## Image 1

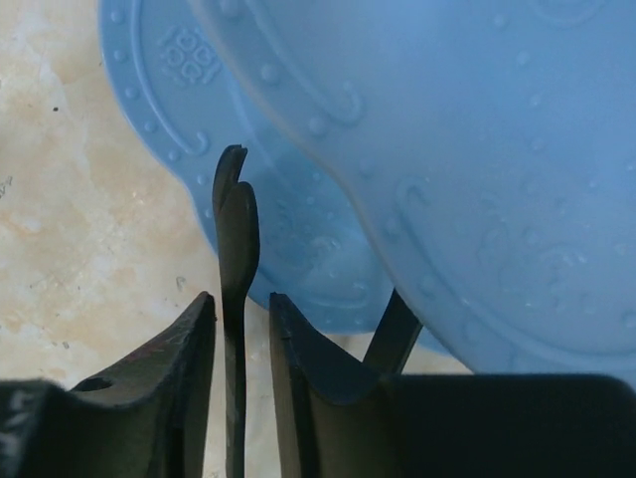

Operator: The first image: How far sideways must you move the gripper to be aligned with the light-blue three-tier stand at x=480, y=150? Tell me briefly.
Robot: Around 40 mm right.
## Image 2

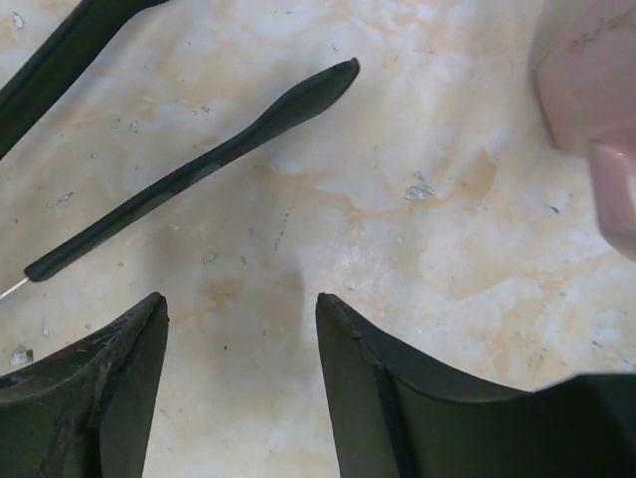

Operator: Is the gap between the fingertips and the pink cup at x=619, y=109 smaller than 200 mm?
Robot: Yes.
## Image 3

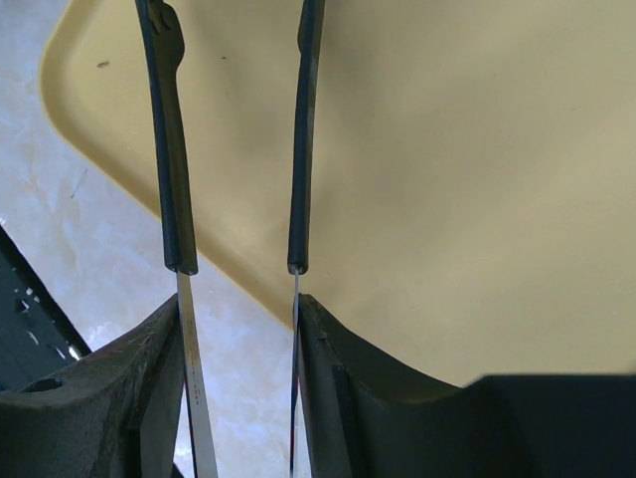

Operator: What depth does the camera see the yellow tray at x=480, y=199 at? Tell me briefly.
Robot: Around 189 mm.
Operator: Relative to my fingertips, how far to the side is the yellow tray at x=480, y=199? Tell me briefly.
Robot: Estimate: 103 mm right.
